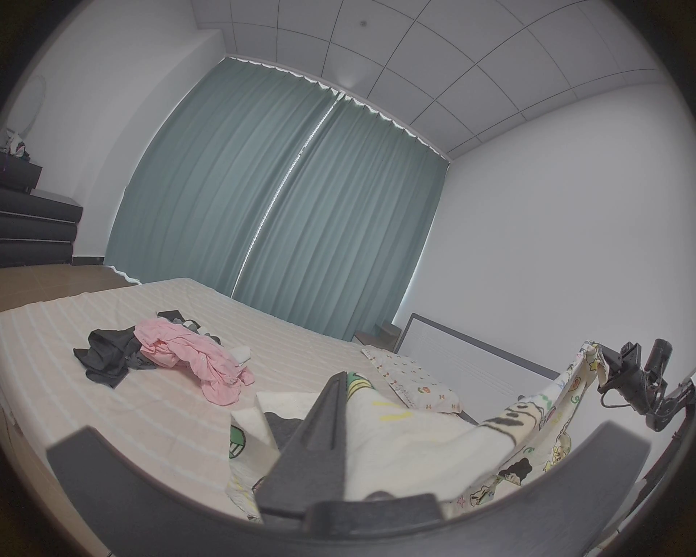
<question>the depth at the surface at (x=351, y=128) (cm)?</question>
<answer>172.7 centimetres from the camera.</answer>
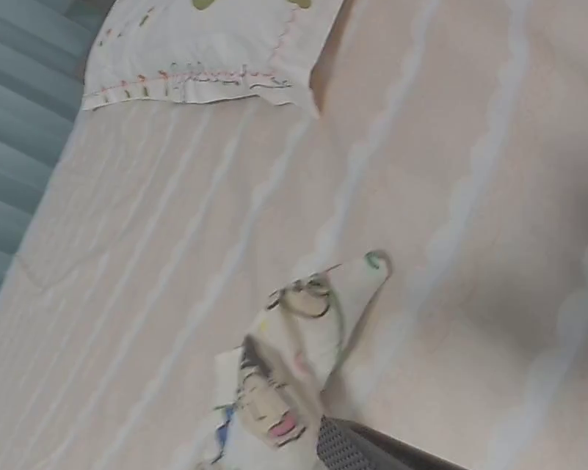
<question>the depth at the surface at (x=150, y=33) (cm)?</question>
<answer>43.7 centimetres from the camera.</answer>
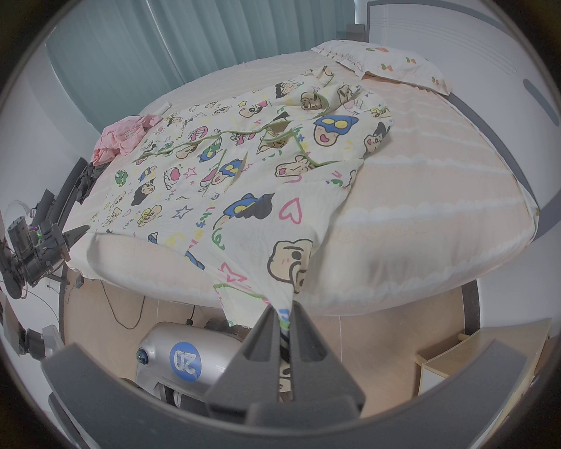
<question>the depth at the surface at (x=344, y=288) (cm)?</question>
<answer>12.2 centimetres from the camera.</answer>
